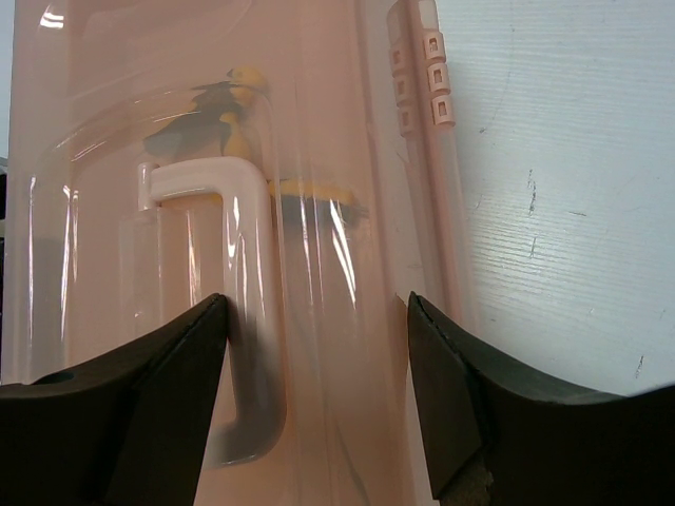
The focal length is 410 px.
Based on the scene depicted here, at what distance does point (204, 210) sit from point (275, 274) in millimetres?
42

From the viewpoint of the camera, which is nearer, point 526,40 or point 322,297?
point 322,297

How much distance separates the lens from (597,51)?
292mm

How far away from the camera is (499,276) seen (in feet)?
0.996

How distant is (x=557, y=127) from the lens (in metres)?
0.297

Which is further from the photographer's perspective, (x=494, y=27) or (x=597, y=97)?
(x=494, y=27)

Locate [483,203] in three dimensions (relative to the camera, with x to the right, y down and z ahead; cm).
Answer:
(11.0, -4.2, 31.2)

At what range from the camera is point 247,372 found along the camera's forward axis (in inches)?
5.12

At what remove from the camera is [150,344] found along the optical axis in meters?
0.096

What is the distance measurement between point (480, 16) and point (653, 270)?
0.228m

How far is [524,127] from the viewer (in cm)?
30.5

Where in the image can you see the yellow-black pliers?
(237, 111)

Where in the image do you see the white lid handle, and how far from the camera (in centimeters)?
[248, 317], 13.3 centimeters

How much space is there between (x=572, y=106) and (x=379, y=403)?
10.64 inches

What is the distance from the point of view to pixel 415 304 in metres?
0.136

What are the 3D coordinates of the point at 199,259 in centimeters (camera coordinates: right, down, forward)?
(-5.2, 0.0, 15.6)

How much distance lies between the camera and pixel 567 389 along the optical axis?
70 millimetres

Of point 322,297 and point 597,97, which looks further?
point 597,97

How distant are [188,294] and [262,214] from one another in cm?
4.6
